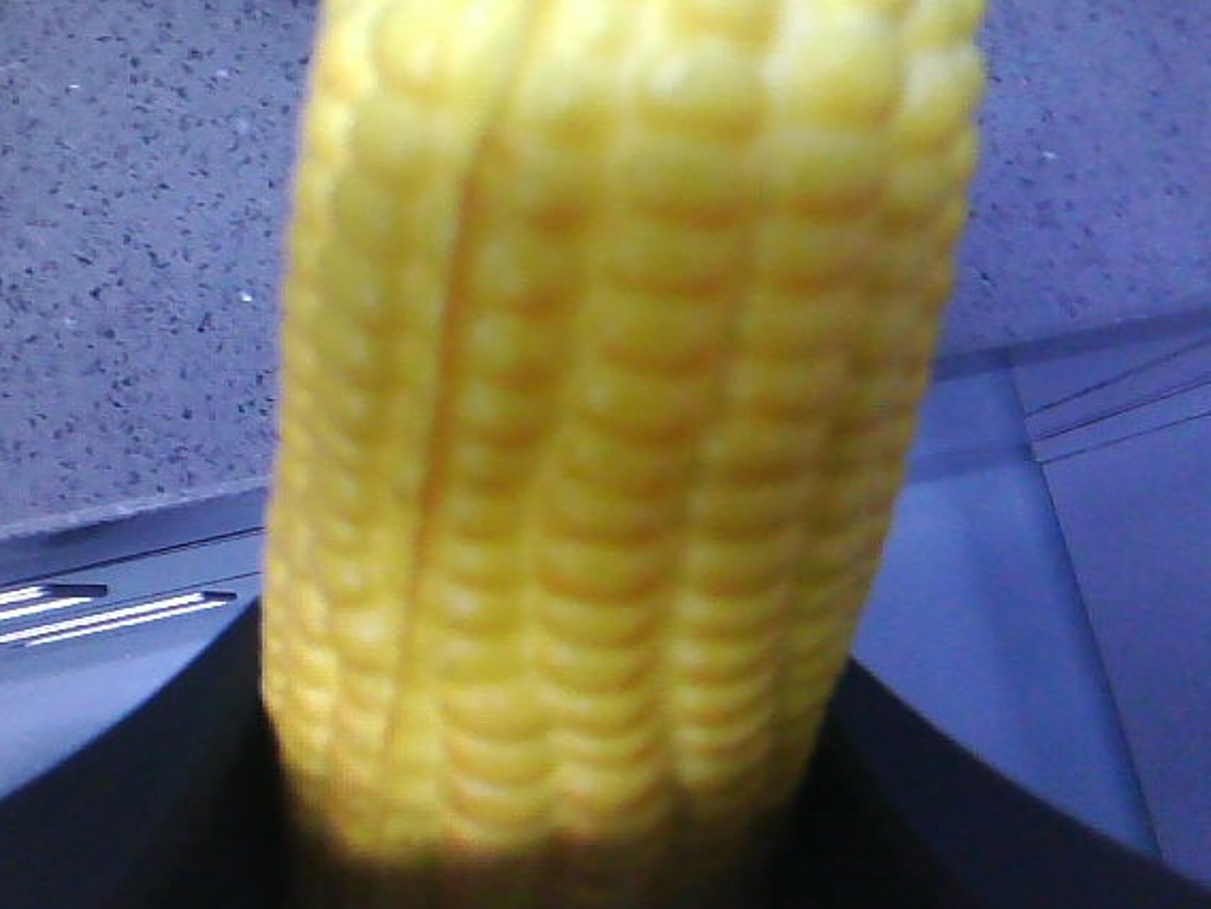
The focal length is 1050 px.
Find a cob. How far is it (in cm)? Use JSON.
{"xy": [640, 163], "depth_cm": 6.2}
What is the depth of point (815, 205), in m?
0.064
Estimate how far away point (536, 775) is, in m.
0.076
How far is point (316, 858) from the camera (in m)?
0.085
